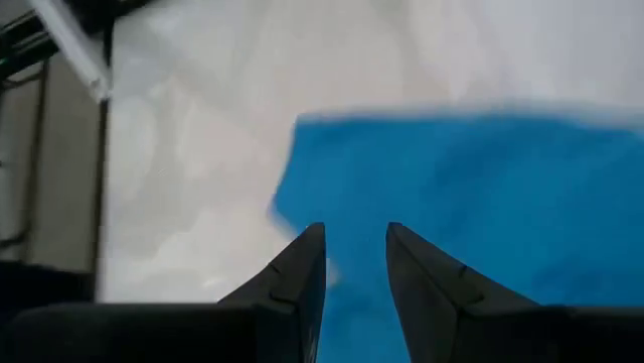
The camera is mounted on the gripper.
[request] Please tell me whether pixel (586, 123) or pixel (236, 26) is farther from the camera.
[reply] pixel (236, 26)
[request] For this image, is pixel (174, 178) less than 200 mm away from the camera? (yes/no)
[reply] no
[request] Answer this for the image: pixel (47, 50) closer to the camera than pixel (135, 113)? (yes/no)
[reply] no
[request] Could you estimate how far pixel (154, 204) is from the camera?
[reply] 301 mm
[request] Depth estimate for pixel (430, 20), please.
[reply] 263 mm
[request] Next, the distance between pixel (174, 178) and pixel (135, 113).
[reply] 100 mm
